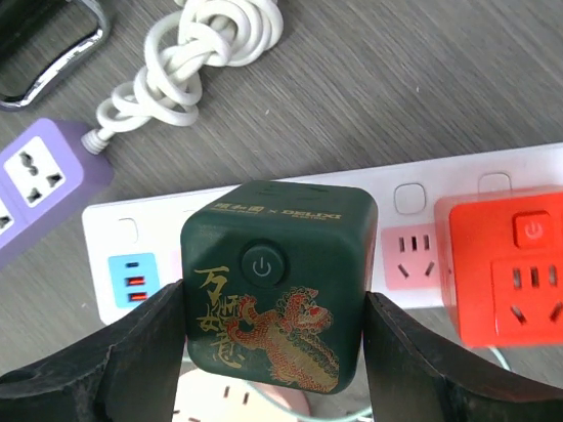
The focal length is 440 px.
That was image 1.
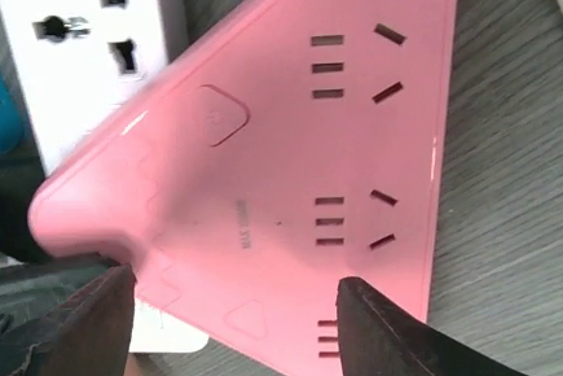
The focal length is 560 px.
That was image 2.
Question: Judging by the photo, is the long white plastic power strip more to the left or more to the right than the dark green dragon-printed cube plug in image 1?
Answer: left

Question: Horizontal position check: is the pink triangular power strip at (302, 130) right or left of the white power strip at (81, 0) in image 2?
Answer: right

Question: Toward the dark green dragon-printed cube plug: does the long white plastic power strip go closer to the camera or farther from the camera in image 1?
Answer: closer

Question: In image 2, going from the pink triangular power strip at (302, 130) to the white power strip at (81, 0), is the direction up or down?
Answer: up

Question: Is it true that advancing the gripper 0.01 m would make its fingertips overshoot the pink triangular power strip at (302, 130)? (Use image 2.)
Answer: no

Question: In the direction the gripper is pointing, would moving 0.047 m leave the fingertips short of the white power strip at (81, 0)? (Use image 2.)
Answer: yes

